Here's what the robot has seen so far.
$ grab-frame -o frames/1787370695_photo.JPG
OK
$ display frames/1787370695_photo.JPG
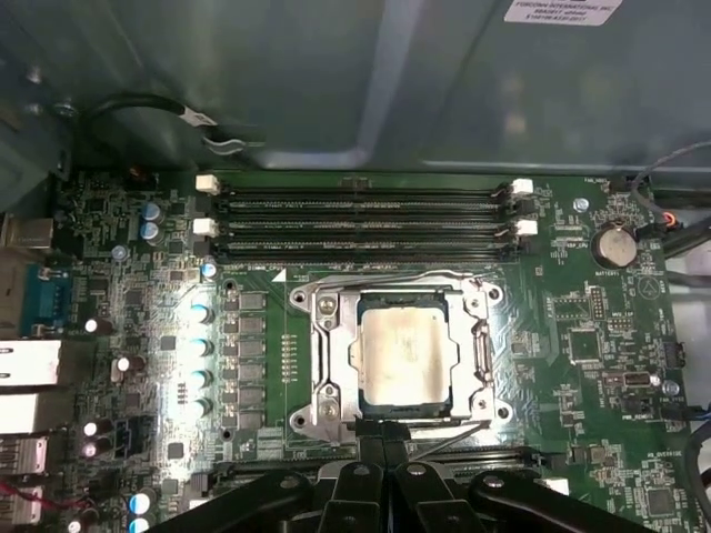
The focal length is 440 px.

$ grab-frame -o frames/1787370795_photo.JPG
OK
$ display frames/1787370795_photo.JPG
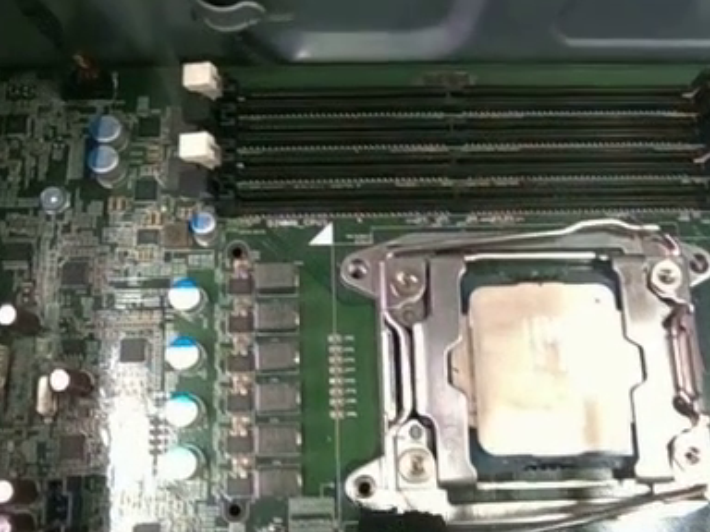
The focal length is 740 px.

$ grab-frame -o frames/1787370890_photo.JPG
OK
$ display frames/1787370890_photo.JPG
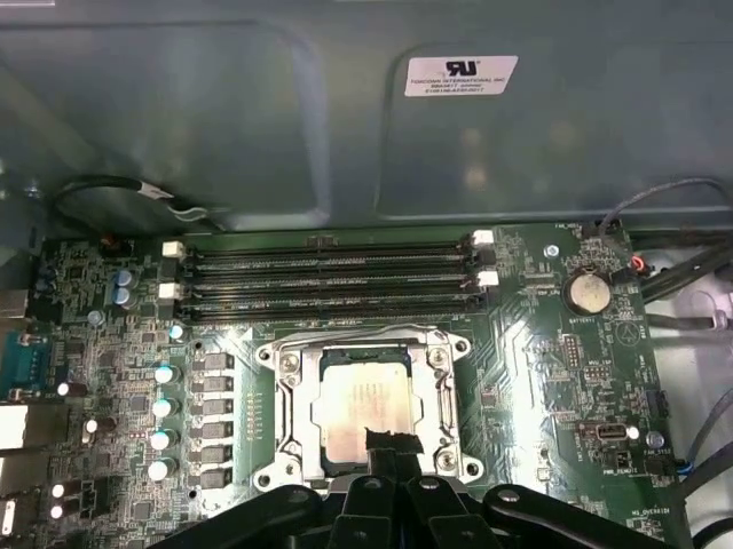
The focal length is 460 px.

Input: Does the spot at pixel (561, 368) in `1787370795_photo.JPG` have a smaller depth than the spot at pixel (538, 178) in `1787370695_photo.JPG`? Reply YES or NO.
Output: YES
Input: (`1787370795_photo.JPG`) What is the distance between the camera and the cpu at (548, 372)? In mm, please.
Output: 187
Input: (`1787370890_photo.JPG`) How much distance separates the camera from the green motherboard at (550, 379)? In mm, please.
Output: 219
